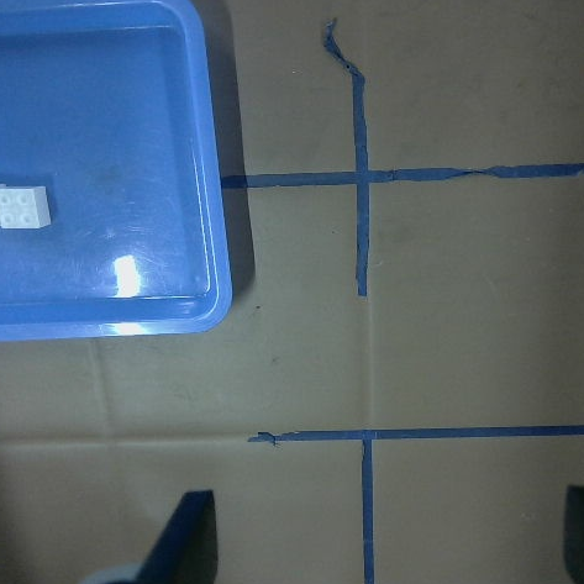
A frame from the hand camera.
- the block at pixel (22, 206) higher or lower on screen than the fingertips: higher
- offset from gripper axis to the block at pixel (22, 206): 27.4 centimetres to the left, 10.0 centimetres up
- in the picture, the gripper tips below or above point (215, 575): above
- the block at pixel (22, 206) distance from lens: 46.1 centimetres
